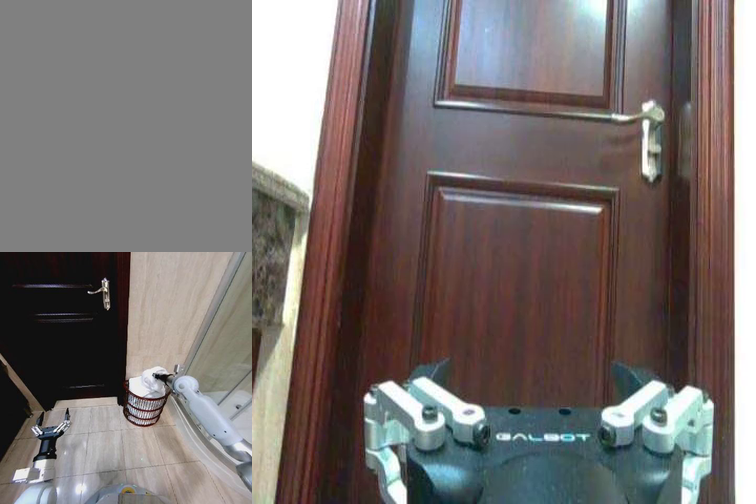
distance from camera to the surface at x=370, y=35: 74.3 centimetres.
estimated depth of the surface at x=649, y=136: 75.0 centimetres.
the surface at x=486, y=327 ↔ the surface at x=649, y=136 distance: 48.3 centimetres.
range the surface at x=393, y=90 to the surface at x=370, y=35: 10.5 centimetres.
